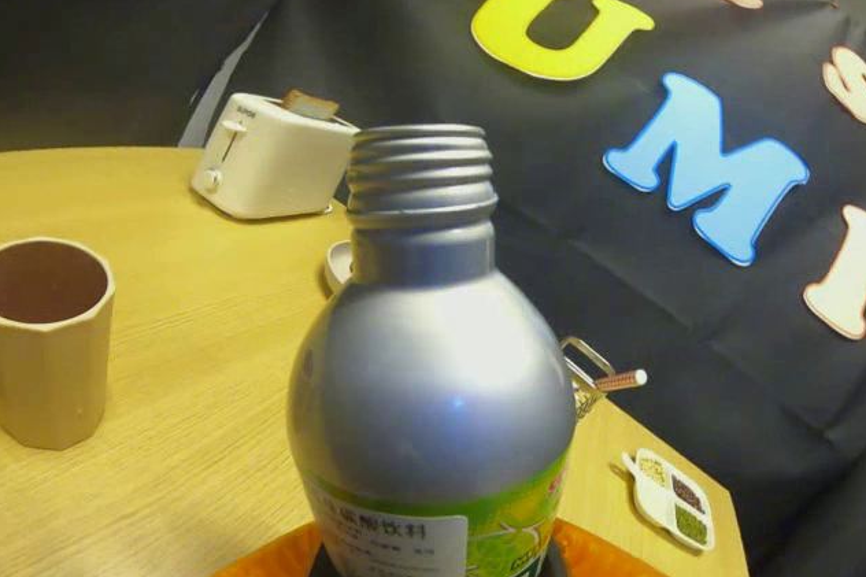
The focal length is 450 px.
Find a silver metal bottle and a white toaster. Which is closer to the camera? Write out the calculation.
Silver metal bottle: at (435, 383), depth ≈ 7.4 cm
White toaster: at (270, 158), depth ≈ 50.0 cm
Comparison: 7.4 < 50.0
Closer to the camera: silver metal bottle
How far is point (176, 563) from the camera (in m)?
0.183
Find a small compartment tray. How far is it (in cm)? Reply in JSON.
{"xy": [674, 499], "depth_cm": 45.6}
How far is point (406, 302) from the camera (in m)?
0.078
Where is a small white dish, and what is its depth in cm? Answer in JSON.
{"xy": [337, 265], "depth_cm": 51.8}
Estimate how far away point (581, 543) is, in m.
0.120
